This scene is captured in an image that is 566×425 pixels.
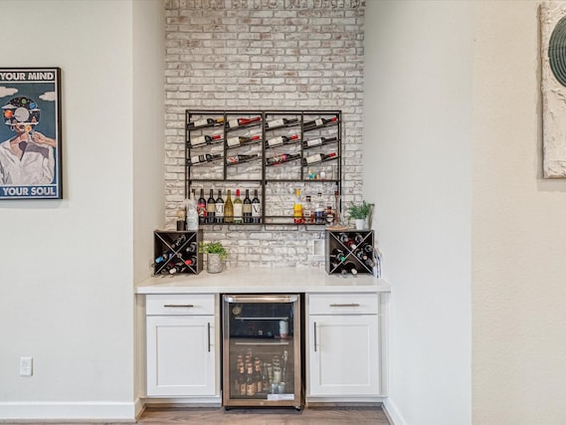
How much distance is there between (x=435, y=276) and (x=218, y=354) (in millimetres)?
1550

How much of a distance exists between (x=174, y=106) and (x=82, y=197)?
1.14 meters

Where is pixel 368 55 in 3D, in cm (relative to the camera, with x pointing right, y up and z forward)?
(69, 126, 301)

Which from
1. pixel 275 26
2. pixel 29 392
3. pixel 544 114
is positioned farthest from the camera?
pixel 275 26

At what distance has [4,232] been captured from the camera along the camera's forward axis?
2.43m

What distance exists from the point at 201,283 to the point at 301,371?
97 cm

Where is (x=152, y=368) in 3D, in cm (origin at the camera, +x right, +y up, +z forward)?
(-88, -106, 252)

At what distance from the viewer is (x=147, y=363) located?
2526 mm

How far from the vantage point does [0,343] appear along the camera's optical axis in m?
2.43

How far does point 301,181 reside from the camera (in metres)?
3.18

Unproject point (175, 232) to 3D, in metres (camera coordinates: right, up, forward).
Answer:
(-0.83, -0.15, 2.86)

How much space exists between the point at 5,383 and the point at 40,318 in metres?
0.49

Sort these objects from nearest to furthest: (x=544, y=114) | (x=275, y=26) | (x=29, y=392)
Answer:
(x=544, y=114) → (x=29, y=392) → (x=275, y=26)

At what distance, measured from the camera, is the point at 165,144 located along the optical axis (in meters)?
3.15

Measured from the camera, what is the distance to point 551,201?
149 cm

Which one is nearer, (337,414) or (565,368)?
(565,368)

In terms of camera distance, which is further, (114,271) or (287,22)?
(287,22)

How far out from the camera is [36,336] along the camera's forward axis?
244cm

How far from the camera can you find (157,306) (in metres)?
2.52

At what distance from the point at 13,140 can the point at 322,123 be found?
87.8 inches

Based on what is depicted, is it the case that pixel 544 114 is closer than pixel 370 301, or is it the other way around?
pixel 544 114

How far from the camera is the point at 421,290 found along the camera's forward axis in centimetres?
197

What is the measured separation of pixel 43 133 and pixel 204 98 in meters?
1.25
